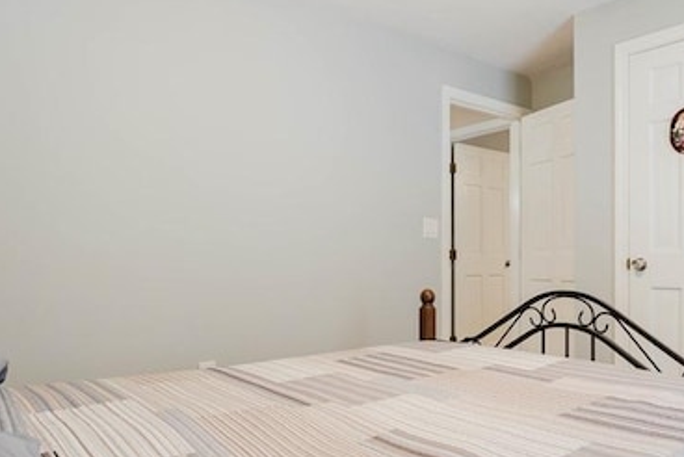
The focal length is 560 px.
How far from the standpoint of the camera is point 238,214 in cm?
284

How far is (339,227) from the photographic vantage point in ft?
10.3

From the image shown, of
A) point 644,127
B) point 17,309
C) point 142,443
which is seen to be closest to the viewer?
point 142,443

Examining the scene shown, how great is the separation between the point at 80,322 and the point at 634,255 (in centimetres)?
265

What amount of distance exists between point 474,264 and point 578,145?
1.63 metres

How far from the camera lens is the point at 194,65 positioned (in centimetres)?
275

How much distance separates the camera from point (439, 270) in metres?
3.53

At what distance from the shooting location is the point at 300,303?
9.76ft

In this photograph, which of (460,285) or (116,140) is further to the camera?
(460,285)

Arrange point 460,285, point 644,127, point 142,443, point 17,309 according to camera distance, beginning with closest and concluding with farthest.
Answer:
1. point 142,443
2. point 17,309
3. point 644,127
4. point 460,285

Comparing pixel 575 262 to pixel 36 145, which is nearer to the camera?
pixel 36 145

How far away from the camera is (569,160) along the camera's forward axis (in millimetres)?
3459

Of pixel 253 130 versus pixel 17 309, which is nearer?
pixel 17 309

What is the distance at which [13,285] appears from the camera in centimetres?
230

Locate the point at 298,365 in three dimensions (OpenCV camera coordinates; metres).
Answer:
(-0.13, 0.44, 1.81)

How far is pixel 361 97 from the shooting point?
10.7 feet

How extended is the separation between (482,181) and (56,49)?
3.35 metres

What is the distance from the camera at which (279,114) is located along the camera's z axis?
9.81 feet

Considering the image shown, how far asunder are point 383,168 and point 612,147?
4.21 ft

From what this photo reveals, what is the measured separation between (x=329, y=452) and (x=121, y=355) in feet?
5.82

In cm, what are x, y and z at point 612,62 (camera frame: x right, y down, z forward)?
(147, -90, 296)

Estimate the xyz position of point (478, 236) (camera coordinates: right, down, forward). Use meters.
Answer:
(1.17, 0.08, 4.66)

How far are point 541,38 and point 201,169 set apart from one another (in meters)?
2.20
